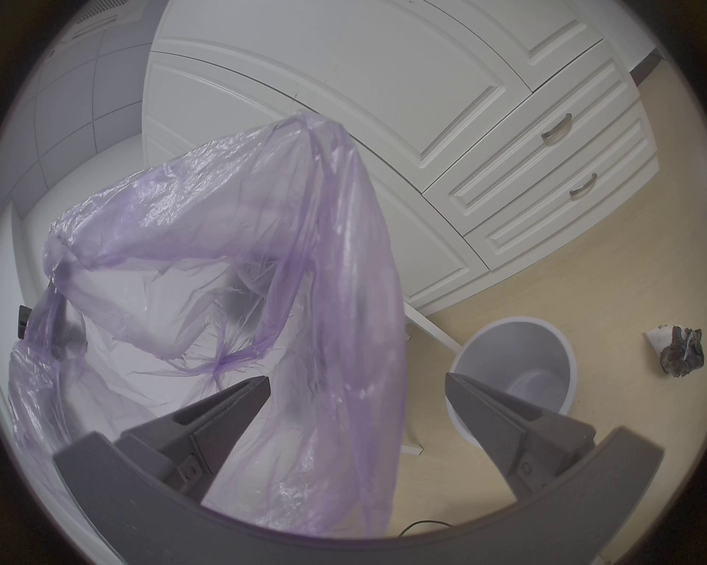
Input: More than 2000 mm between the camera and the surface at (455, 335)? Yes or no?
Output: No
Input: What's the depth to the surface at (400, 263)?
Output: 681 mm
Input: Between the surface at (457, 340) and the surface at (467, 196), how far is it?
Output: 492 mm
Input: The surface at (368, 140) is how far from the surface at (455, 335)?
Output: 706 mm
Input: Measure the straight-line distance from the surface at (503, 364) to the surface at (424, 267).
Output: 407 mm
Input: Is the surface at (457, 340) at less than 1500 mm from the camera? Yes or no?
Output: Yes
Input: The surface at (467, 196): more than 600 mm from the lens or not? Yes or no?
Output: No
